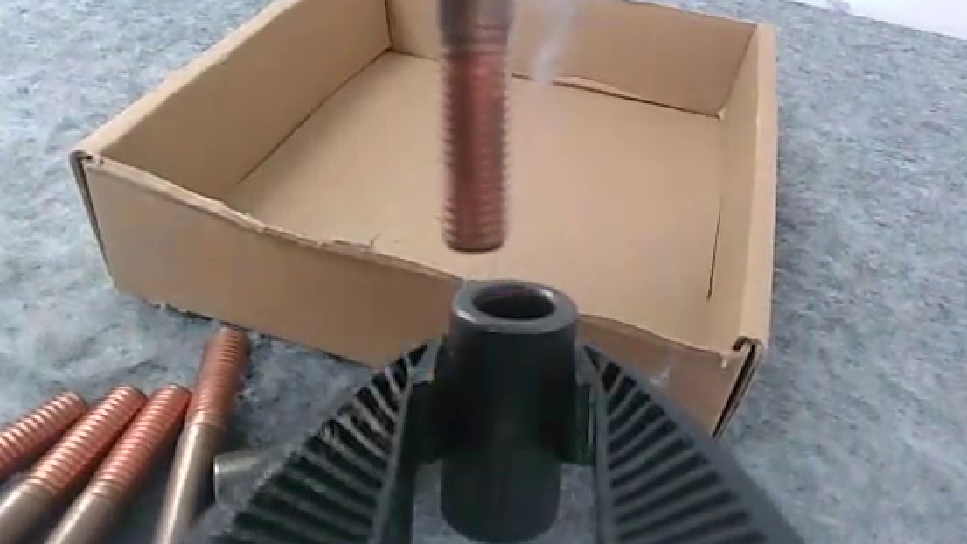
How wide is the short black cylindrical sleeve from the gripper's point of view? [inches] around 0.7 in
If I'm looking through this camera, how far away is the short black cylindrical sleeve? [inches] around 4.4 in
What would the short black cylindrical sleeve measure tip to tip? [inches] around 1.5 in
